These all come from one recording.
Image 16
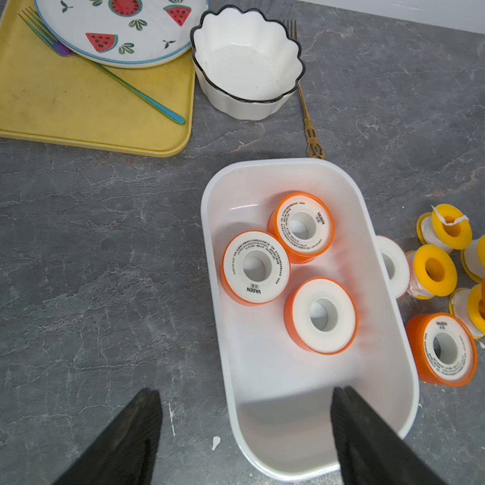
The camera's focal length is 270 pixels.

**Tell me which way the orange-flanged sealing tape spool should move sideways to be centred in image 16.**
left

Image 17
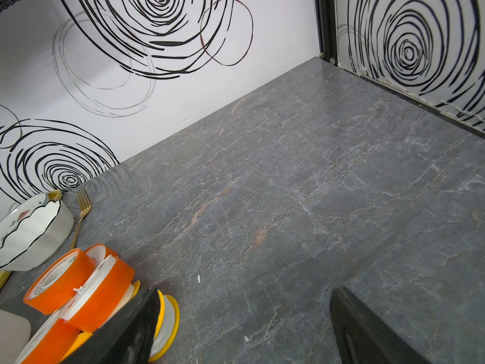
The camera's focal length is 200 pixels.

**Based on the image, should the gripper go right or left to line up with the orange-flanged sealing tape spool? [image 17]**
left

